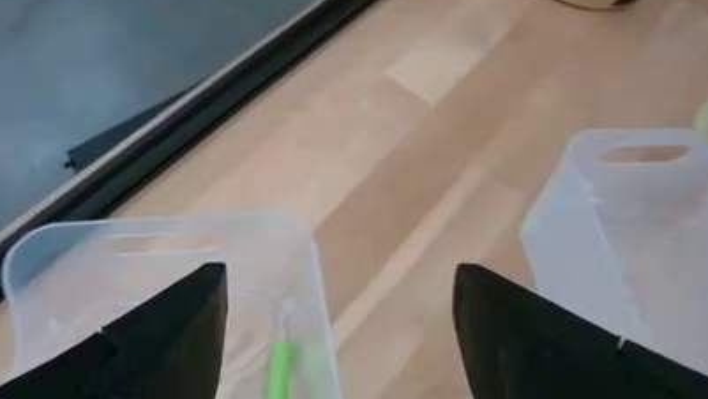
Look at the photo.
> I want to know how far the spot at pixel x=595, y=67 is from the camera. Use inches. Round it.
20 in
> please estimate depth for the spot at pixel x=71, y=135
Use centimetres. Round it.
128 cm
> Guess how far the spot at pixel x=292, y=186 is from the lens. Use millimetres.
378 mm
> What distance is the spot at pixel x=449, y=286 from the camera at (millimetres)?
364 mm
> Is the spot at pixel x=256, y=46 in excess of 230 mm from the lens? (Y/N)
Y
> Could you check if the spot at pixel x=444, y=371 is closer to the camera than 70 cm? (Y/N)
Y
